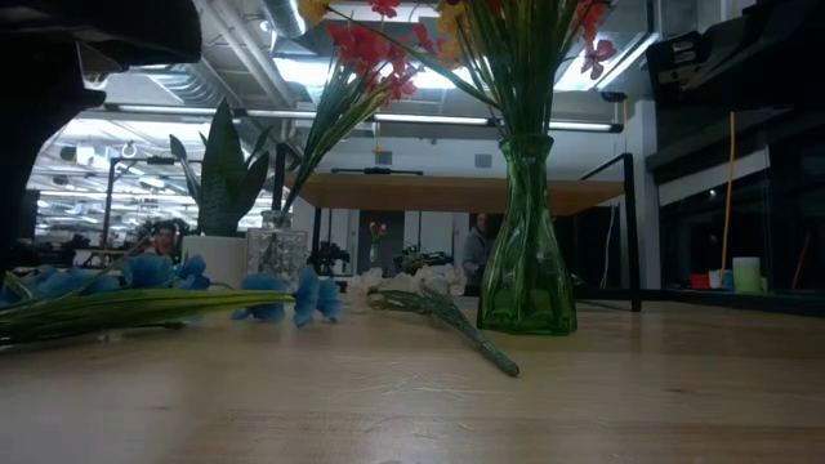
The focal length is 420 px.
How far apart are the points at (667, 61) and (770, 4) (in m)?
0.073
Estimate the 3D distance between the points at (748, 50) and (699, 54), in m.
0.060
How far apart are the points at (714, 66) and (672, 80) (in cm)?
8.7
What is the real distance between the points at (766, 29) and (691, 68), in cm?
5.1
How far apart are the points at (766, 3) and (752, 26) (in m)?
0.020
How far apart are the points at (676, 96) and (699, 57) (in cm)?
3.6
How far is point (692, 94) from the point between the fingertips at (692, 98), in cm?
0.3
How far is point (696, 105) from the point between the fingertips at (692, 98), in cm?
0.5
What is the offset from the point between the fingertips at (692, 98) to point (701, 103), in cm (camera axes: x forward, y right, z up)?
-0.4, 0.3, -0.4
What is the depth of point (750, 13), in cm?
28.1
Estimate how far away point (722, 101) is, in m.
0.241
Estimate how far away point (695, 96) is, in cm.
24.1
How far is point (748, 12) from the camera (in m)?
0.282
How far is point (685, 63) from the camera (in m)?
0.331
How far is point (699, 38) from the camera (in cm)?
31.3
